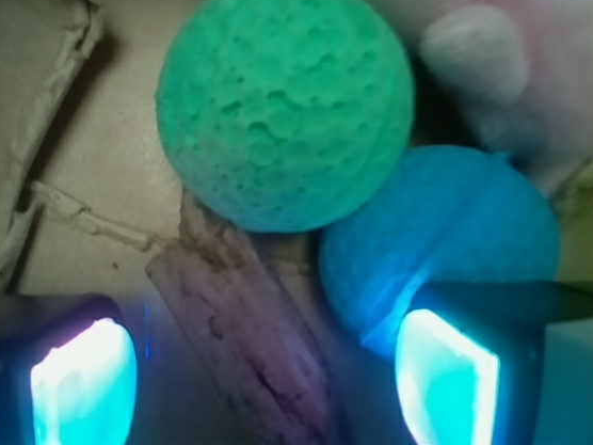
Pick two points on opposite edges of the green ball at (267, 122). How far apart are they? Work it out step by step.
Physical size ≈ 3.6 cm
Opposite edges: (203, 202), (366, 3)
Size in the image = sqrt((366 - 203)^2 + (202 - 3)^2) = 257 px
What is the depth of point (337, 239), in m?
0.061
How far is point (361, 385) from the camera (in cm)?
7.4
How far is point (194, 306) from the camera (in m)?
0.064
